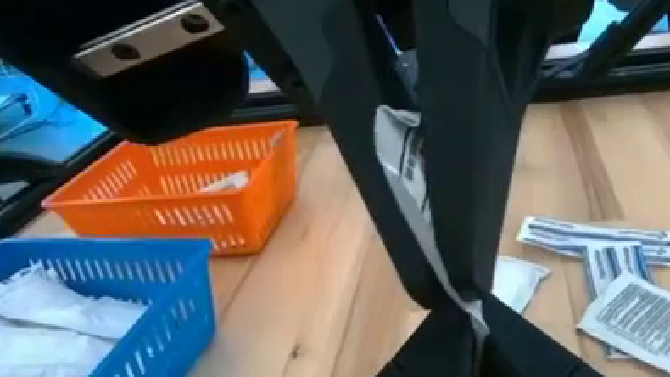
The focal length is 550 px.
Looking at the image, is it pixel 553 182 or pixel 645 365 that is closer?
pixel 645 365

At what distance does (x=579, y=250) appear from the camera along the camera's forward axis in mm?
313

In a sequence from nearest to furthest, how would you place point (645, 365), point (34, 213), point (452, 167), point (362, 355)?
point (452, 167)
point (645, 365)
point (362, 355)
point (34, 213)

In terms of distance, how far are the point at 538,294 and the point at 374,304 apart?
9.6 centimetres

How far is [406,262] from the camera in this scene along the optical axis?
9.7 cm

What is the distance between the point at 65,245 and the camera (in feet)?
1.153

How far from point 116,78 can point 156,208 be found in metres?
0.244

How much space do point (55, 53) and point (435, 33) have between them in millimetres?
95

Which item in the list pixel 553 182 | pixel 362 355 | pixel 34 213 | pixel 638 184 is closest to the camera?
pixel 362 355

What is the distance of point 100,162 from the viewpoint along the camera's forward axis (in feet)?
1.538

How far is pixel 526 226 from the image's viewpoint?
13.57 inches

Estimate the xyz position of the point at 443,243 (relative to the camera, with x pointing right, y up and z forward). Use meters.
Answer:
(0.019, -0.010, 0.096)

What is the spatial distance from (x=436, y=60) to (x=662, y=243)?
27.7 centimetres

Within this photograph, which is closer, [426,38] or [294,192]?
[426,38]

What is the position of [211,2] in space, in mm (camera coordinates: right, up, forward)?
(-25, 38, 120)

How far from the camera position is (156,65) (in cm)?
15.0

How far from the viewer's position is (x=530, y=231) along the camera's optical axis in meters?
0.340

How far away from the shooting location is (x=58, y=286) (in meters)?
0.348

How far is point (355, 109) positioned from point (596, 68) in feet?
1.594

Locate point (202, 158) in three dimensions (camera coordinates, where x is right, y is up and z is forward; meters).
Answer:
(-0.110, 0.024, 0.495)

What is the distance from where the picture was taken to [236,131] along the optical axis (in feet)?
1.573

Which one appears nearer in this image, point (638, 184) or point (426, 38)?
point (426, 38)

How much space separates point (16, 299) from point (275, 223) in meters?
0.168
